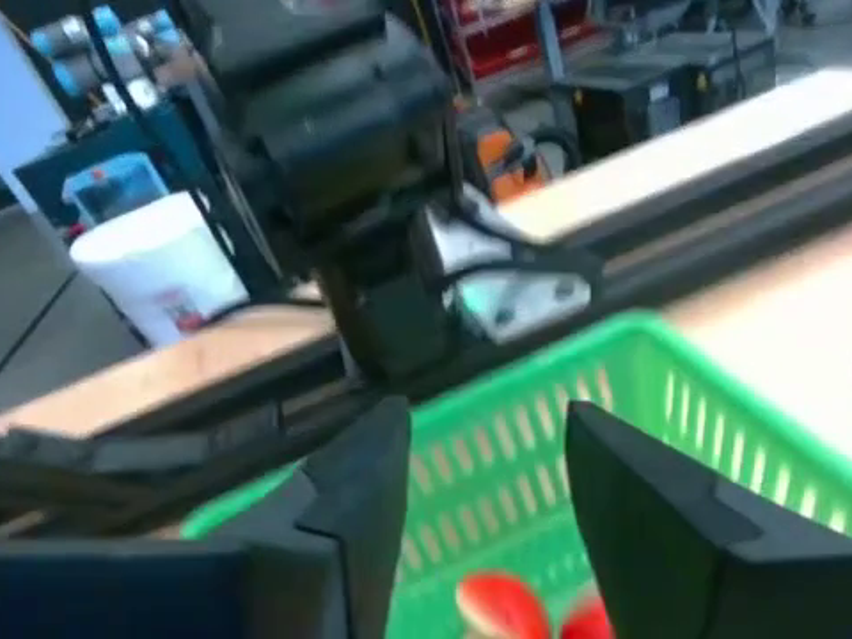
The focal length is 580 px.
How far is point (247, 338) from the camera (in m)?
0.375
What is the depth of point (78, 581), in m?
0.035
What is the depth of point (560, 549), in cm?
18.3
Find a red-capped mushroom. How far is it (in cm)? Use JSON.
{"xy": [499, 606], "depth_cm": 14.5}
